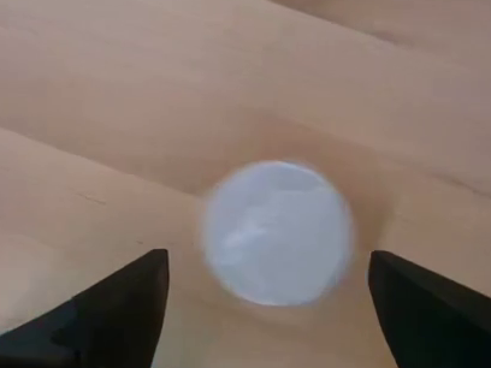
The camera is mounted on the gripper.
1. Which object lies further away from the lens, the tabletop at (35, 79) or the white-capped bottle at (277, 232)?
The tabletop
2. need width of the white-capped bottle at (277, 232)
4.6 centimeters
